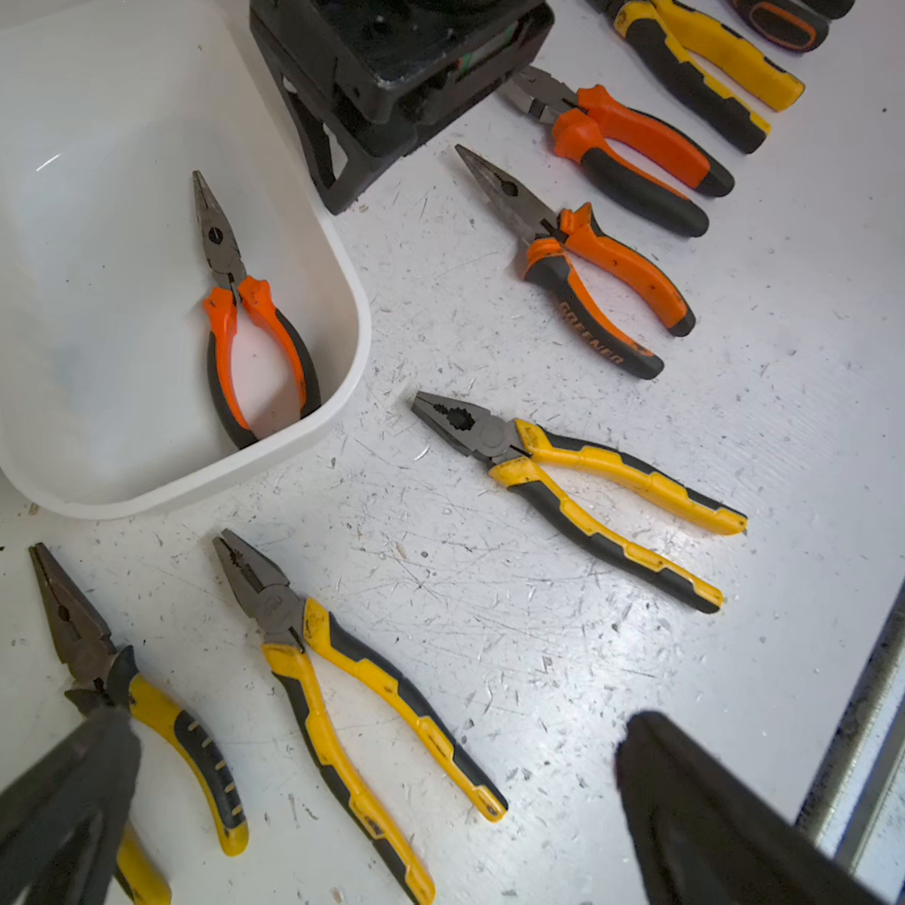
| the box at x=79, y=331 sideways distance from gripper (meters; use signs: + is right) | -0.17 |
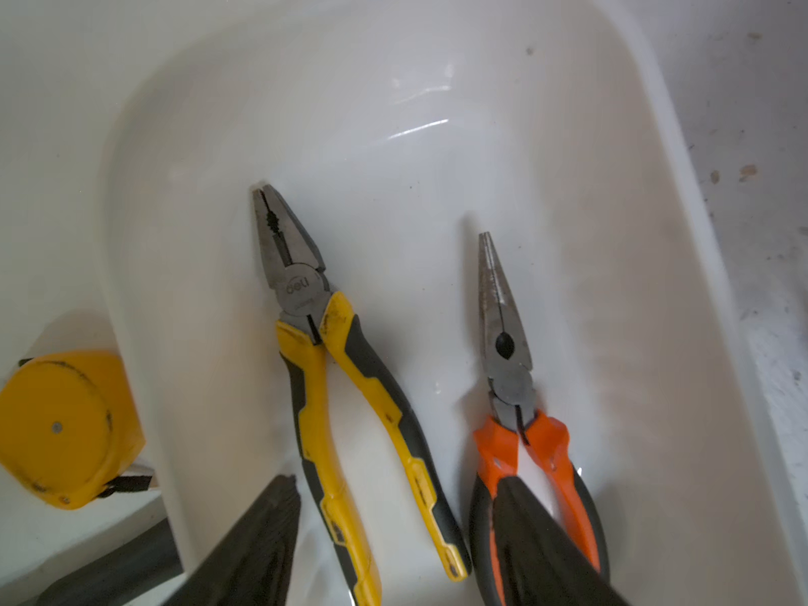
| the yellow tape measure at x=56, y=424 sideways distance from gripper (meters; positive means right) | -0.15 |
